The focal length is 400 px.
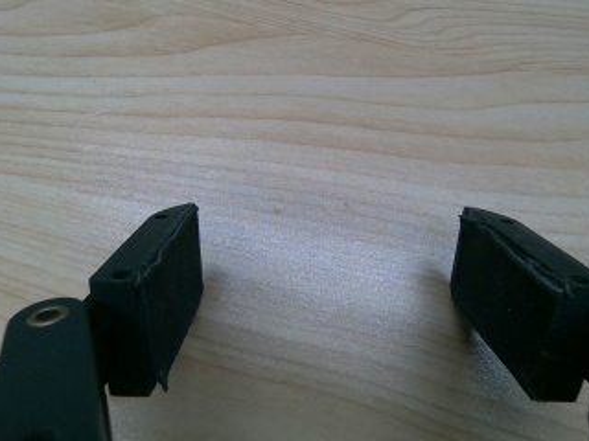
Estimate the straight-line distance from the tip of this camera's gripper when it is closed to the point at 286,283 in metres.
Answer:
0.016

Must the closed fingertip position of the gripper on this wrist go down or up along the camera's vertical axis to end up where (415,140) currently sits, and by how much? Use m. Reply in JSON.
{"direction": "up", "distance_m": 0.032}

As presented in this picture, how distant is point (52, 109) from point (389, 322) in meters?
0.128

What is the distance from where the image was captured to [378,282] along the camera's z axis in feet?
0.349

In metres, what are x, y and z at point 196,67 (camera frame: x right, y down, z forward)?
(-0.036, -0.056, 0.145)

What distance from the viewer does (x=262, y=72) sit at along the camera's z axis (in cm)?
14.4

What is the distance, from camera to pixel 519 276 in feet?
0.227

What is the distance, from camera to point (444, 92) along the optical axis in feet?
0.459

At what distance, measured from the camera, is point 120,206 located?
0.117 m

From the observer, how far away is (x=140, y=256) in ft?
0.223

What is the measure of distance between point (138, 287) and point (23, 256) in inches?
2.71

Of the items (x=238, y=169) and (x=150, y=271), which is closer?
(x=150, y=271)

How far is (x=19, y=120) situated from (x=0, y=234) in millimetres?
43

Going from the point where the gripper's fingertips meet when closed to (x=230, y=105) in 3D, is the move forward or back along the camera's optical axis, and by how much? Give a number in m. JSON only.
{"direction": "forward", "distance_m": 0.023}

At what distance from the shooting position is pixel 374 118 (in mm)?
134

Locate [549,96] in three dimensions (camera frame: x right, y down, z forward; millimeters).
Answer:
(90, -44, 140)

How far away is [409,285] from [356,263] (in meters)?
0.015

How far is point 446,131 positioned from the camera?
0.131 meters

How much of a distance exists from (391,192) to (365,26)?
0.077 metres

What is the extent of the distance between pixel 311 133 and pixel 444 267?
0.058 meters

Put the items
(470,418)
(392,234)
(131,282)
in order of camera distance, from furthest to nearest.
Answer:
(392,234) → (470,418) → (131,282)

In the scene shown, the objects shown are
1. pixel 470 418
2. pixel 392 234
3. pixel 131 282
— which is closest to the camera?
pixel 131 282

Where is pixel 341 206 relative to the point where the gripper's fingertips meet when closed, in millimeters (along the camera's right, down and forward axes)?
(5, -10, 5)

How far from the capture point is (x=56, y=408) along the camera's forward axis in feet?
0.147

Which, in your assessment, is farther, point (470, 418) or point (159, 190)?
point (159, 190)

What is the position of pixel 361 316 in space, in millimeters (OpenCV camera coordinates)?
(17, 25, 102)

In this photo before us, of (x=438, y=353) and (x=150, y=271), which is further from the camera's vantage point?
(x=438, y=353)
